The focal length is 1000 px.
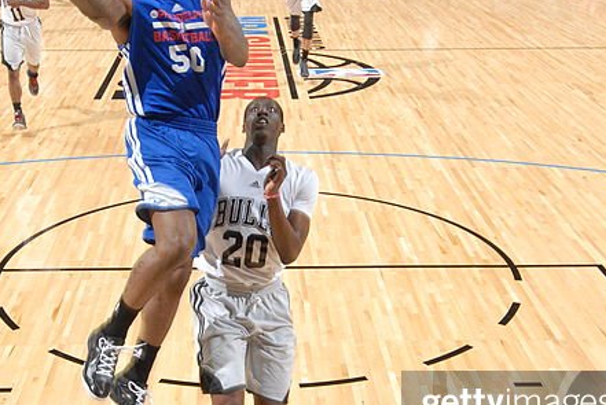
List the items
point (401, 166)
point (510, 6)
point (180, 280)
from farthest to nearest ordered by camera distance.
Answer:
1. point (510, 6)
2. point (401, 166)
3. point (180, 280)

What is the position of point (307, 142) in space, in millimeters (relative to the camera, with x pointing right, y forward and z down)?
(36, 10156, -604)

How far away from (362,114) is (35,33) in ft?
11.9

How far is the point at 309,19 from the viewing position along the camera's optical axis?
13275 mm

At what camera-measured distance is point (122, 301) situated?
4023 millimetres

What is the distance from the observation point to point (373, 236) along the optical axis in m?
7.71

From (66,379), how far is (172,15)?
236 centimetres

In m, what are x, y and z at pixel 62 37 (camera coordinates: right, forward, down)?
(-3.73, 15.52, -2.55)

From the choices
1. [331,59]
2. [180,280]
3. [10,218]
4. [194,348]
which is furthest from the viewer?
[331,59]

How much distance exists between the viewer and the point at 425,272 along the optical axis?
7.07 m

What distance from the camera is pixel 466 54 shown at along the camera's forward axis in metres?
14.6

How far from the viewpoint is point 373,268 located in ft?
23.4

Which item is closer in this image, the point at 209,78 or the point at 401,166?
the point at 209,78

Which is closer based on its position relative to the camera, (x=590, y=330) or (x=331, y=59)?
(x=590, y=330)

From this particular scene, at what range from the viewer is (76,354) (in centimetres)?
582

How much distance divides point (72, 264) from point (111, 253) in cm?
33

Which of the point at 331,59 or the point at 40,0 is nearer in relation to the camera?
the point at 40,0

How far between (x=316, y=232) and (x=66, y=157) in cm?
302

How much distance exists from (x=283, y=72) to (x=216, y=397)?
9834 millimetres

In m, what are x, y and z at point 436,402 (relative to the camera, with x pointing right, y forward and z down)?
(0.72, 5.39, 1.09)

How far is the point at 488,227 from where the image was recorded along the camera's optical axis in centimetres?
792

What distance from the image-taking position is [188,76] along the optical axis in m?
4.33

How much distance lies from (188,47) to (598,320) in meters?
3.46
